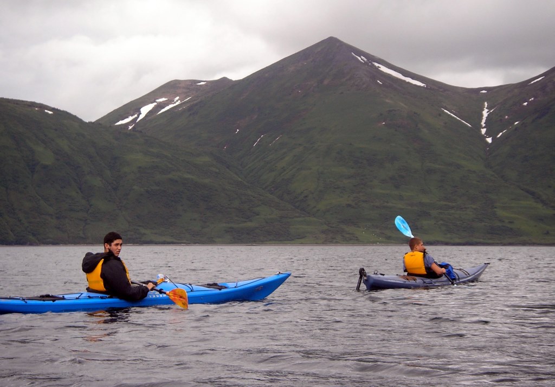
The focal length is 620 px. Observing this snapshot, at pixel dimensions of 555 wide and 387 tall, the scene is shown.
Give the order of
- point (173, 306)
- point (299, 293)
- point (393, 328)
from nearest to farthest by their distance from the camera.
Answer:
1. point (393, 328)
2. point (173, 306)
3. point (299, 293)

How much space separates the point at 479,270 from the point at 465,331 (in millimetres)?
19446

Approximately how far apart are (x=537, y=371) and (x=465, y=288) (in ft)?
63.6

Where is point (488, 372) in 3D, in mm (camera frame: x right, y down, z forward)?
(4089, 3464, 11992)

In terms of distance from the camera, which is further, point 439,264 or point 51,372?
point 439,264

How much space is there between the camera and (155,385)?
11086 millimetres

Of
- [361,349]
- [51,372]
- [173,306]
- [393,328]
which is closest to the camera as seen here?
[51,372]

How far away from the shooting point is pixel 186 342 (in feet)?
51.7

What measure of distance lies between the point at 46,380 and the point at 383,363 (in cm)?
661

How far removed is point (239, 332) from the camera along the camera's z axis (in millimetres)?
17484

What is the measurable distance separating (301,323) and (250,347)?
14.9 ft

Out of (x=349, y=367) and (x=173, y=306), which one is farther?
(x=173, y=306)

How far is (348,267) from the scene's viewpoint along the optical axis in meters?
57.0

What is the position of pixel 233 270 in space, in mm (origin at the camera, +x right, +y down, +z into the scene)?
(-3739, 6468, 52406)

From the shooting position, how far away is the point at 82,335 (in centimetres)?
1688

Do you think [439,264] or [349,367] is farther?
[439,264]

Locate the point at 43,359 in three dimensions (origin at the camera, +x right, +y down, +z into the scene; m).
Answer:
(-5.09, 3.60, 13.45)

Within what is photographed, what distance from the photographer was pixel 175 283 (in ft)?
77.9

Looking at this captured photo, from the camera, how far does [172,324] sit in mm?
18938

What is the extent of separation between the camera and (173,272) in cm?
4894

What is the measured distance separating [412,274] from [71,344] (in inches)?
712

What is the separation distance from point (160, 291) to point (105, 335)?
14.9 ft

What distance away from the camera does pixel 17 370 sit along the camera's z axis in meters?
12.2
